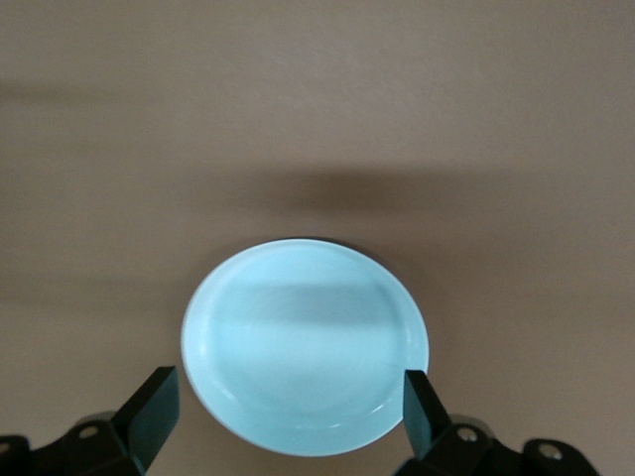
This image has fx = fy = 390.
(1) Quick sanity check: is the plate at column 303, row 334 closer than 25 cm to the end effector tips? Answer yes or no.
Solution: yes
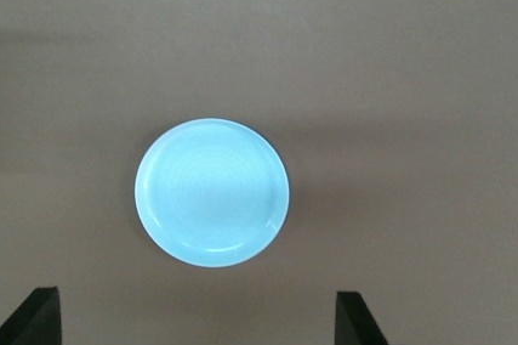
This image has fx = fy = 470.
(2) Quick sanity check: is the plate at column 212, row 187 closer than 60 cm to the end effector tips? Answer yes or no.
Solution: yes
